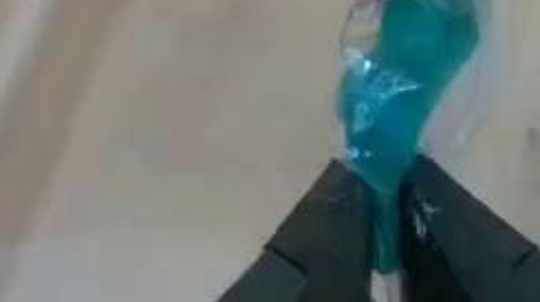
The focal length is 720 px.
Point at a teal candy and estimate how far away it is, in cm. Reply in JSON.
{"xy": [395, 80], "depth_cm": 9.3}
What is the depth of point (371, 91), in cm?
9.3
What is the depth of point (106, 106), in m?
0.137
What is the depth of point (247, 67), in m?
0.140
